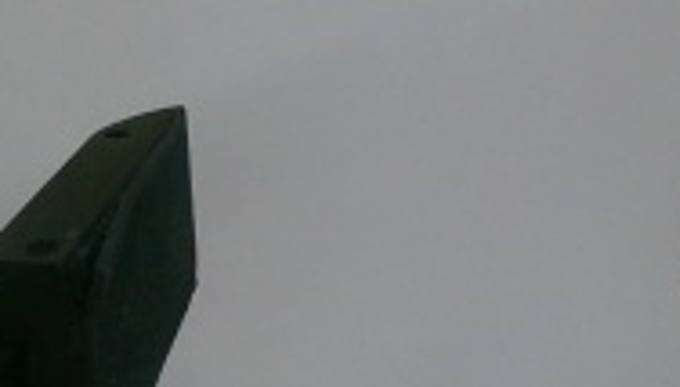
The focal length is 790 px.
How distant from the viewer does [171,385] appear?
226 millimetres

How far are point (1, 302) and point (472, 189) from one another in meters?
0.21

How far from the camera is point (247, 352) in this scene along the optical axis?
0.764ft

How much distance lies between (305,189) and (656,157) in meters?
0.13

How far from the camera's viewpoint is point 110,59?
26.6cm

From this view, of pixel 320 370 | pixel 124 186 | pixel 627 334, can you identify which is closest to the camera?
pixel 124 186

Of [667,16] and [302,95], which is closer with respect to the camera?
[302,95]

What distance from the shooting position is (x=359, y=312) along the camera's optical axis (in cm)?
24.4

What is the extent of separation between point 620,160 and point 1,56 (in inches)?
8.62

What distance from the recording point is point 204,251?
0.800 feet

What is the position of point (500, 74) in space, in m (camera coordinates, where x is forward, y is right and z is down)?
(0.293, 0.061, -0.045)

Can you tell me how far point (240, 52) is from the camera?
0.905 feet

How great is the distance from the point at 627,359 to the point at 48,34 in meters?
0.22

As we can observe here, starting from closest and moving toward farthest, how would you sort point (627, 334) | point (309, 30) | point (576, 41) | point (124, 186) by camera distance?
1. point (124, 186)
2. point (627, 334)
3. point (309, 30)
4. point (576, 41)

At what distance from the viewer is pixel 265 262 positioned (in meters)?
0.25

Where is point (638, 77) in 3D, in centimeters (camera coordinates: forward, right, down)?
(30.5, 11.8, -4.6)

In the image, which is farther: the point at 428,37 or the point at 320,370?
the point at 428,37

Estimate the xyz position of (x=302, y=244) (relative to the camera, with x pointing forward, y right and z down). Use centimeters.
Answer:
(25.0, -1.2, 1.6)

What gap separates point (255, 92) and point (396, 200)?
0.06m

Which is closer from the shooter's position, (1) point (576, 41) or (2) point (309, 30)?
(2) point (309, 30)

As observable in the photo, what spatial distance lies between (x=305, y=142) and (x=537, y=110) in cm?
8.9

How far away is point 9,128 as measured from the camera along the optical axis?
250mm

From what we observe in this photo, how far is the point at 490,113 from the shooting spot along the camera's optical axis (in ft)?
0.93
